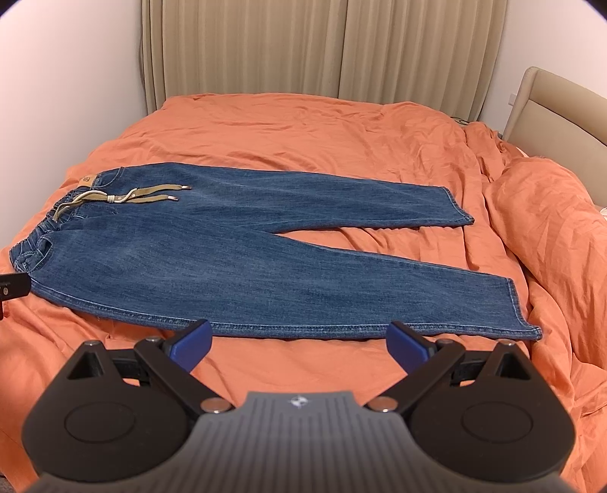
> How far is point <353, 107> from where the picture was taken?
approximately 118.4 centimeters
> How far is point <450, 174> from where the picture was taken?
approximately 78.2 centimeters
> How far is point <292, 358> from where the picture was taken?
approximately 27.6 centimeters
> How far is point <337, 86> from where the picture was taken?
approximately 170.9 centimeters
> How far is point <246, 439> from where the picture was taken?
approximately 4.5 centimeters
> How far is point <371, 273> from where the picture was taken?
approximately 45.2 centimeters
